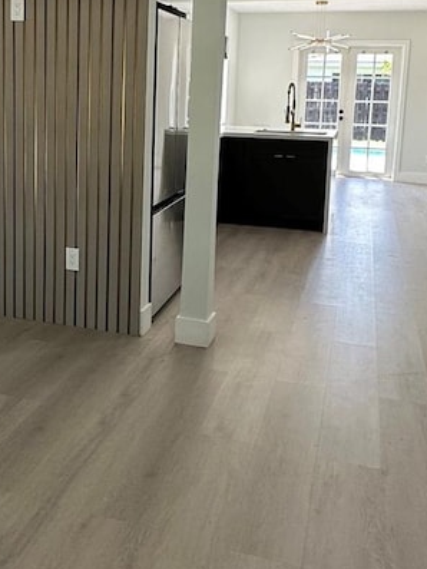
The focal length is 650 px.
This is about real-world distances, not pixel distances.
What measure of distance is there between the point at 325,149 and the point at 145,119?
3.30 meters

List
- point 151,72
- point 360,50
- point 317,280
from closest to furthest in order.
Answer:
point 151,72, point 317,280, point 360,50

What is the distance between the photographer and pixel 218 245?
592 centimetres

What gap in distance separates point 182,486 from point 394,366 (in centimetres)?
156

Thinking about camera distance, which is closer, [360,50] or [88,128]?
[88,128]

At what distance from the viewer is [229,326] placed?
13.2 feet

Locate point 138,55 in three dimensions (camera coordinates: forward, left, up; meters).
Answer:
(3.33, 0.40, 1.23)

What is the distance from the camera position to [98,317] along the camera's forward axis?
150 inches

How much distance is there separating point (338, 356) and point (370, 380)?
298mm

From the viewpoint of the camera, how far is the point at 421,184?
9.99 meters

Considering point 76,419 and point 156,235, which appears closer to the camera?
point 76,419

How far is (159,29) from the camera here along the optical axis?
3.46m

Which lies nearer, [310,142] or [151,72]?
[151,72]

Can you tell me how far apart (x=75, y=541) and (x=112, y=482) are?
0.33 m

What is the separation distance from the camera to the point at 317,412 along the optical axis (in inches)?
122

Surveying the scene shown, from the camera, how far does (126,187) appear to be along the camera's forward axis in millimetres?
3540

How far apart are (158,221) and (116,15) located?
1.21m

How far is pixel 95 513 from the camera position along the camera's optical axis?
2.31 m

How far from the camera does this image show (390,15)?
31.8 feet

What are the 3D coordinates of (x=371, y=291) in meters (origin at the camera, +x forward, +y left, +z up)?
(4.79, -1.09, -0.02)

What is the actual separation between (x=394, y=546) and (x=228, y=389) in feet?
3.69

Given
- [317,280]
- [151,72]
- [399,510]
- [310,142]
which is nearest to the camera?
[399,510]

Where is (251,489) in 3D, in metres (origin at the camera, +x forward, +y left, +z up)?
(2.52, -0.12, -0.72)
